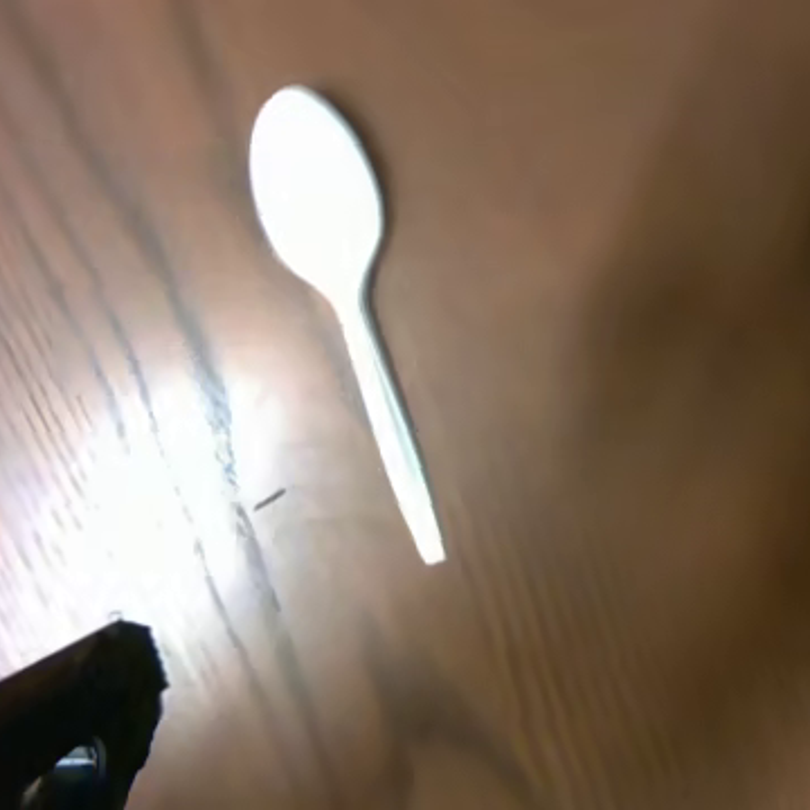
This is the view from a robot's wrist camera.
Horizontally, the white spoon at 311,172 is offset from the gripper to the left.
The depth of the white spoon at 311,172 is 0.24 metres.
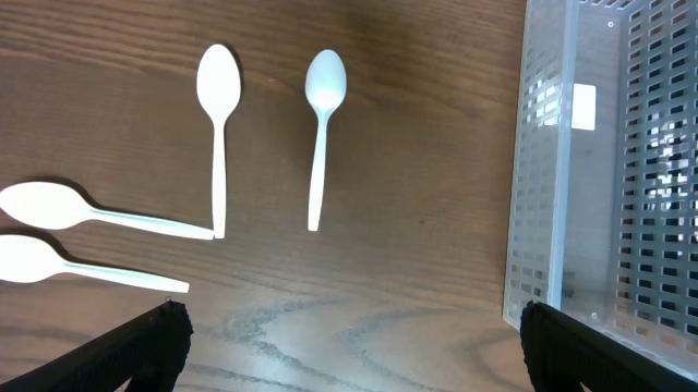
Horizontally, the container at 602,250 is offset from the gripper to the right.
The depth of the white plastic spoon at 29,260 is 0.29 metres.
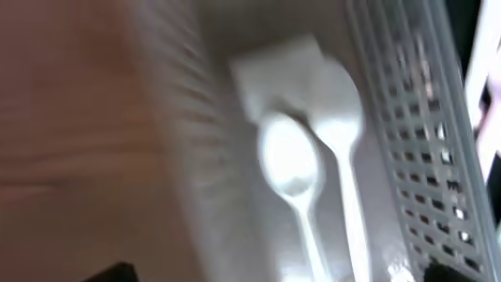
Horizontally, the white spoon at 335,109 is offset from the gripper to the right.
The depth of the white spoon at 335,109 is 0.22 metres.
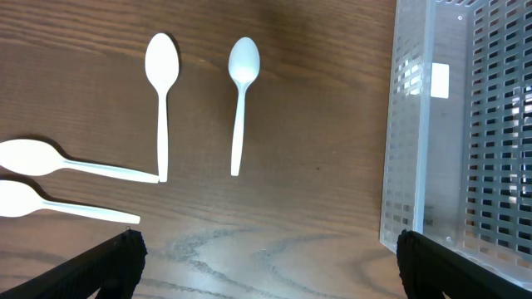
Horizontally, the container at 457,183 is offset from the gripper to the right.
The depth of the white plastic spoon at 21,200 is 0.29 metres.
